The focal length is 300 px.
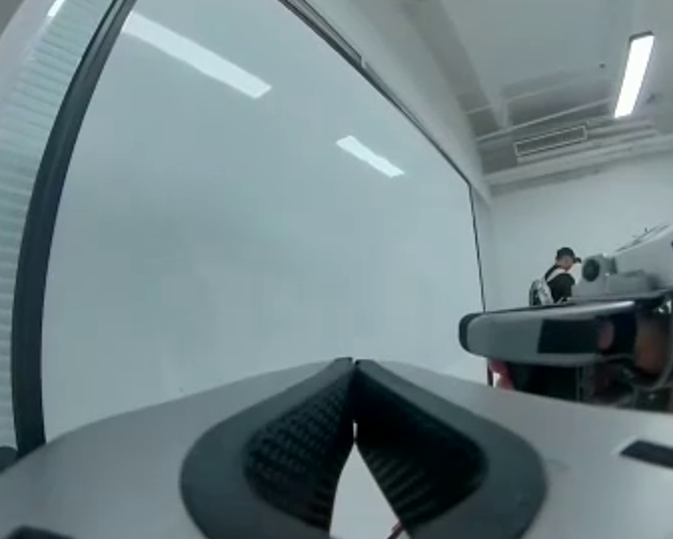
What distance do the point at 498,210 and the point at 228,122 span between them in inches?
168.29

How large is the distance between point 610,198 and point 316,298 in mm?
4516

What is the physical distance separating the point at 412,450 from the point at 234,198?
284 mm

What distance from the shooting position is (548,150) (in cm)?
316.1

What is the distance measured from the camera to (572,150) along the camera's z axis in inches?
119.41

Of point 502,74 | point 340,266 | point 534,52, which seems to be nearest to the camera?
point 340,266

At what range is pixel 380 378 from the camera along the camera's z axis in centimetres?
9.8

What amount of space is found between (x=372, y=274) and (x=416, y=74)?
2.181 meters

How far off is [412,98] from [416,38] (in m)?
0.929

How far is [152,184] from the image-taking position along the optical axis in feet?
0.768

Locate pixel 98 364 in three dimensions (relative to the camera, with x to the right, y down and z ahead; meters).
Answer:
(-0.176, 0.077, 0.196)

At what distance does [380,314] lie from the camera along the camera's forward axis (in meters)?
0.518

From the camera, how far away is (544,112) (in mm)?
2915

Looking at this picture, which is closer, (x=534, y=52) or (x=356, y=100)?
(x=356, y=100)

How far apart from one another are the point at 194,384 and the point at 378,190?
43.5 cm

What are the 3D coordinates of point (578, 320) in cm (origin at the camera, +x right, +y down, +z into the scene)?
(13.2, 3.4, 14.1)

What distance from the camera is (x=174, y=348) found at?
24.6 cm

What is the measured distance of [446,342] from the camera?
30.19 inches

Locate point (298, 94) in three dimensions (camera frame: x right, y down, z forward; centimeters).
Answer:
(-5.8, -24.9, 38.4)

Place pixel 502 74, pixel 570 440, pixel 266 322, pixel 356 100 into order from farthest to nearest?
pixel 502 74
pixel 356 100
pixel 266 322
pixel 570 440

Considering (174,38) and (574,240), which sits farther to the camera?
(574,240)

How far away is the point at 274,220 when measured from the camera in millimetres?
345

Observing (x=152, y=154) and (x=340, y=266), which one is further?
(x=340, y=266)
